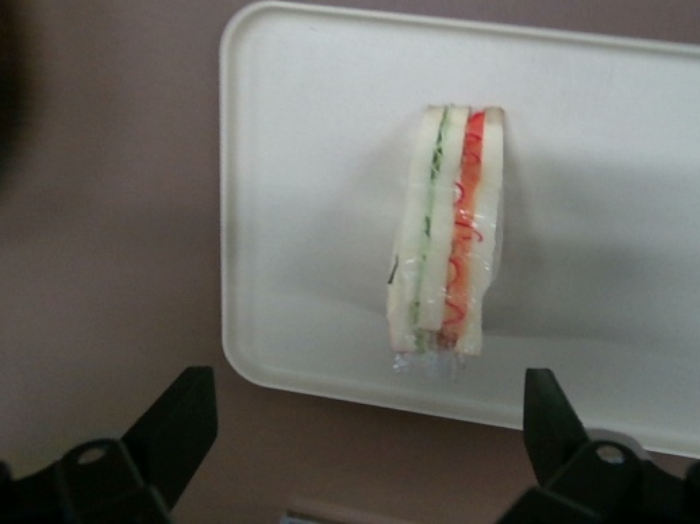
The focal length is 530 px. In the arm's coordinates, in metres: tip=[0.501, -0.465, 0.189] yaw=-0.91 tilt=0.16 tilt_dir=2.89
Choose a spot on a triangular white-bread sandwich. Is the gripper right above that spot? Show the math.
Triangular white-bread sandwich: pixel (447, 234)
Going straight down, the gripper lands at: (413, 258)
Gap right in the image ≈ 0.017 m
Gap up in the image ≈ 0.011 m
Image right, in the arm's axes = (cos(yaw), sin(yaw)) = (cos(-0.91), sin(-0.91)) = (0.614, -0.790)
Image up, in the arm's axes = (-sin(yaw), cos(yaw)) = (0.790, 0.614)
Move = gap right × image right + gap up × image up = 0.017 × (0.614, -0.790) + 0.011 × (0.790, 0.614) = (0.019, -0.007) m
Target = tip + move = (0.501, -0.465) + (0.019, -0.007) = (0.520, -0.472) m
Length of the move = √(0.019² + (-0.007)²) = 0.02025 m
Lined up (within 0.02 m)? 0.02025 ≥ 0.02, so no
